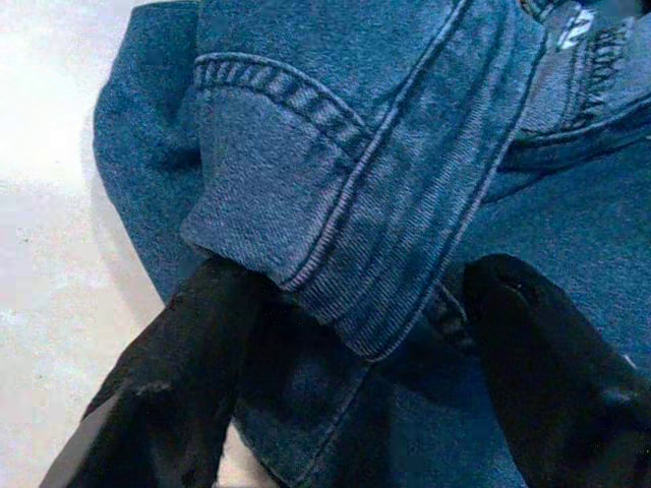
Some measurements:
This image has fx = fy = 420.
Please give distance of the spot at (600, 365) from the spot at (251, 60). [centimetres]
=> 8.4
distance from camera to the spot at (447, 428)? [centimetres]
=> 10.2
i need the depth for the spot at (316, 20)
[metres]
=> 0.087
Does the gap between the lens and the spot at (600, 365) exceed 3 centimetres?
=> Yes.
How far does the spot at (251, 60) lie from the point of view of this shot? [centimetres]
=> 8.7
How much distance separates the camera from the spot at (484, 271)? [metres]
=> 0.092
